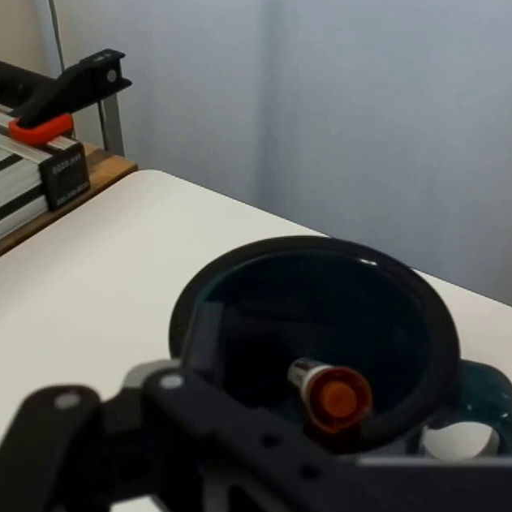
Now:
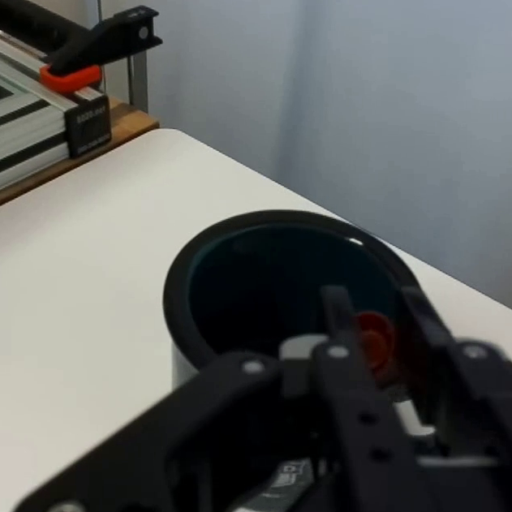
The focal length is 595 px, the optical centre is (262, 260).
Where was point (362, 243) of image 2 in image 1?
[375, 263]
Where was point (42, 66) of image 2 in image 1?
[10, 121]
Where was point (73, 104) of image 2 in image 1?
[47, 155]
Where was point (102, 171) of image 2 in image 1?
[84, 220]
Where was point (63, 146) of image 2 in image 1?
[41, 199]
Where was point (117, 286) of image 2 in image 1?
[114, 339]
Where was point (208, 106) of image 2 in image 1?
[181, 145]
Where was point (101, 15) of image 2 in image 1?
[64, 67]
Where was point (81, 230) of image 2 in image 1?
[69, 285]
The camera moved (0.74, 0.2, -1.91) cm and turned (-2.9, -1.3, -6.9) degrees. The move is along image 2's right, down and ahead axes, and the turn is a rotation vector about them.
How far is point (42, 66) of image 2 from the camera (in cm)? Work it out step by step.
In image 1: (10, 121)
Lens distortion: small
With the camera's turn undone = (10, 121) rotated by (2.9, 1.3, 6.9) degrees = (43, 62)
Parallax in y = 62 − 66 = -4 px, too small to triangulate
Depth ≈ 44.0 cm
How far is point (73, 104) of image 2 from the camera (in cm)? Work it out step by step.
In image 1: (47, 155)
Lens distortion: small
With the camera's turn undone = (47, 155) rotated by (2.9, 1.3, 6.9) degrees = (76, 100)
Parallax in y = 100 − 104 = -4 px, too small to triangulate
Depth ≈ 41.1 cm
